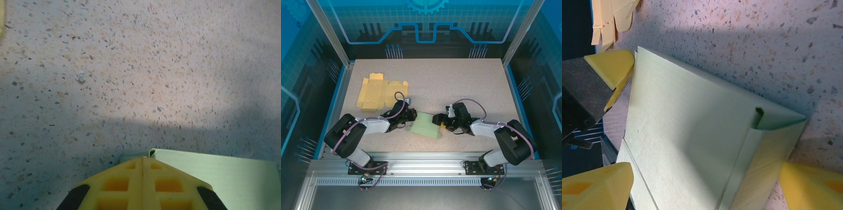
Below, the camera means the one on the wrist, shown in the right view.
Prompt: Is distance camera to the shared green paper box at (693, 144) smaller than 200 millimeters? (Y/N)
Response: Y

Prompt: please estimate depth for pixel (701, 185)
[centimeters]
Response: 8.9 centimeters

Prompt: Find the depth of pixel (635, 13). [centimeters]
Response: 25.8 centimeters

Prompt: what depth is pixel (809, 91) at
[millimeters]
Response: 88 millimeters

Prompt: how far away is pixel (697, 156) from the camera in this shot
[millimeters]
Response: 91 millimeters

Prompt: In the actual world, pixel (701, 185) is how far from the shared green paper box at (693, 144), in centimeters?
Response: 2.1 centimeters

